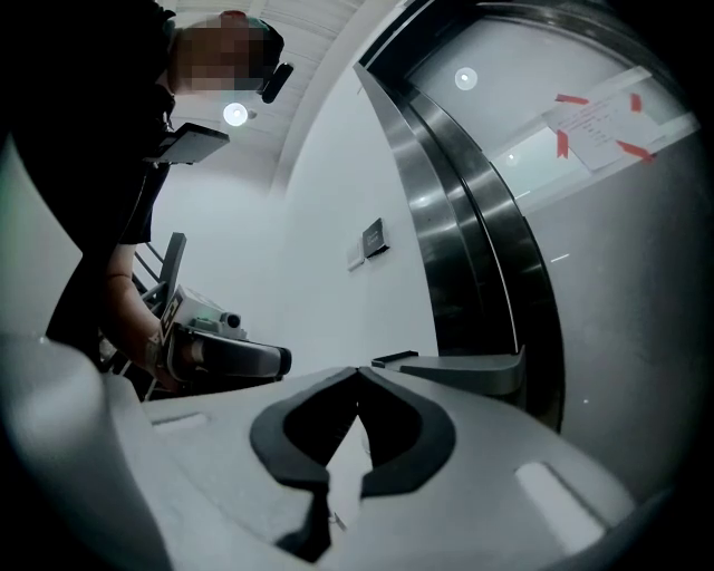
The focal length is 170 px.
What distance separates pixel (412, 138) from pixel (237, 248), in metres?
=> 3.254
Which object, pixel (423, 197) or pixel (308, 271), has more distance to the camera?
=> pixel (308, 271)
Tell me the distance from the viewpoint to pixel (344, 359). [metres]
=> 0.513
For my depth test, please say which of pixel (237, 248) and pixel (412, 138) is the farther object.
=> pixel (237, 248)
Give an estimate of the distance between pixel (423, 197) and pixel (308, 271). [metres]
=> 0.687
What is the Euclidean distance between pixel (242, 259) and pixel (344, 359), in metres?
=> 2.963
